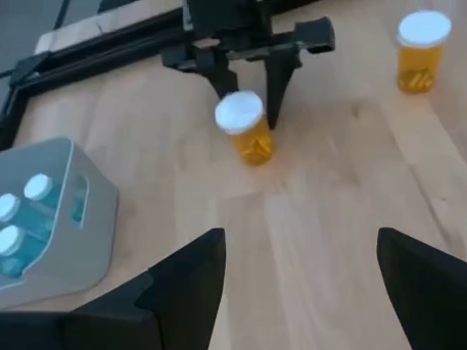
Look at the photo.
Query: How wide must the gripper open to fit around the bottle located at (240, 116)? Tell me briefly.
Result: The bottle located at (240, 116) measures 39 millimeters across.
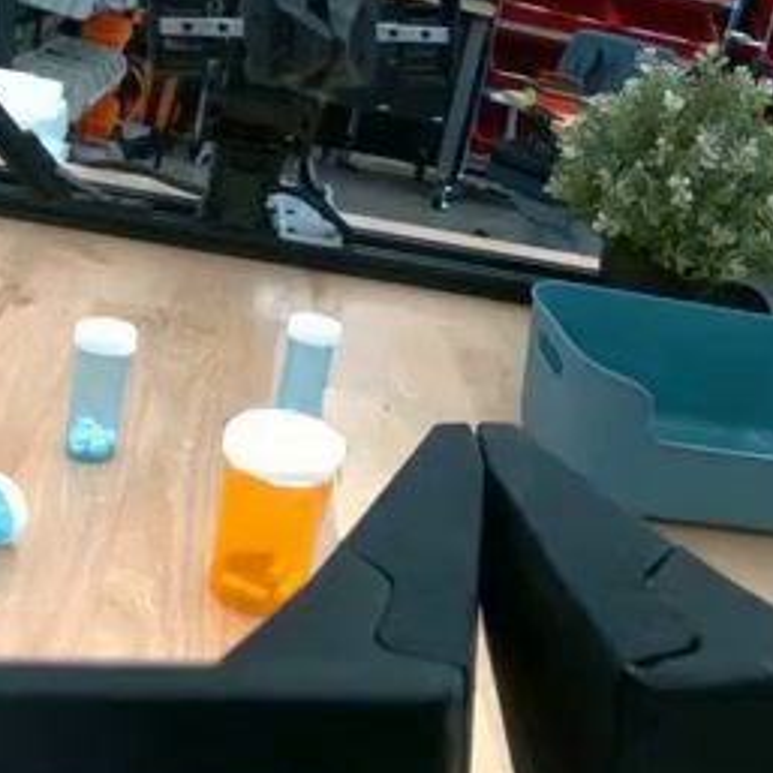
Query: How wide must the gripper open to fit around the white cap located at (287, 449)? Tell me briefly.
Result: The white cap located at (287, 449) measures 44 millimeters across.
